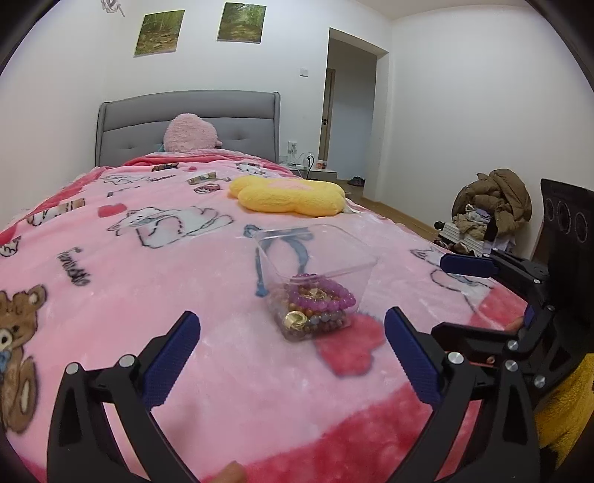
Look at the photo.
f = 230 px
<question>how far away is the spot at (456, 215) from the spot at (274, 216)
Report lengths in inches. Digits only.</question>
<answer>62.0</answer>
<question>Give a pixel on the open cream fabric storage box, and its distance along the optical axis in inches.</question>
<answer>Open cream fabric storage box not visible</answer>
<question>Please compare the spot at (271, 373) and the spot at (146, 225) and say which is nearer to the camera.</question>
<answer>spot at (271, 373)</answer>
<question>Any pink blanket in view?</question>
<answer>Yes</answer>
